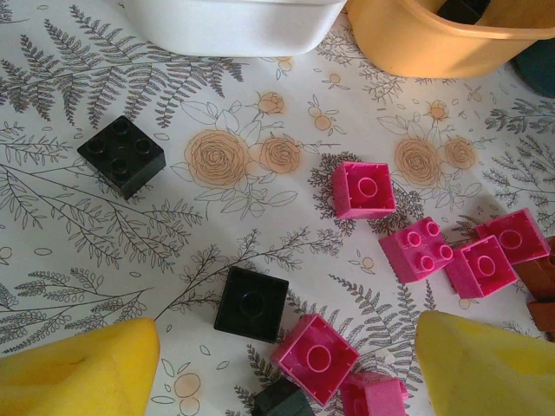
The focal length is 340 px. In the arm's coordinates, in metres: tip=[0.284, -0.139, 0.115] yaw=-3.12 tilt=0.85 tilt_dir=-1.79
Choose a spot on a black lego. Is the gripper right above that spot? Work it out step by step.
Black lego: pixel (251, 303)
Spot straight below the gripper: (244, 334)
Error right in the picture ≈ 0.003 m
Error up in the picture ≈ 0.015 m
Picture right, in the arm's axes = (cos(yaw), sin(yaw)) = (cos(-3.12), sin(-3.12)) = (-1.000, -0.022)
Picture up, in the arm's axes = (-sin(yaw), cos(yaw)) = (0.022, -1.000)
Move = error right × picture right + error up × picture up = 0.003 × (-1.000, -0.022) + 0.015 × (0.022, -1.000) = (-0.003, -0.015) m
New position = tip + move = (0.284, -0.139) + (-0.003, -0.015) = (0.281, -0.154) m
Distance to move = √((-0.003)² + (-0.015)²) = 0.015 m
Lined up (within 0.02 m)? 0.015 < 0.02, so yes
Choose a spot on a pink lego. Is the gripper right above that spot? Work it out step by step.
Pink lego: pixel (316, 357)
Spot straight below the gripper: (244, 334)
Error right in the picture ≈ 0.038 m
Error up in the picture ≈ -0.012 m
Picture right, in the arm's axes = (cos(yaw), sin(yaw)) = (cos(-3.12), sin(-3.12)) = (-1.000, -0.022)
Picture up, in the arm's axes = (-sin(yaw), cos(yaw)) = (0.022, -1.000)
Move = error right × picture right + error up × picture up = 0.038 × (-1.000, -0.022) + (-0.012) × (0.022, -1.000) = (-0.038, 0.011) m
New position = tip + move = (0.284, -0.139) + (-0.038, 0.011) = (0.246, -0.128) m
Distance to move = √((-0.038)² + 0.011²) = 0.040 m
Lined up (within 0.02 m)? 0.040 ≥ 0.02, so no
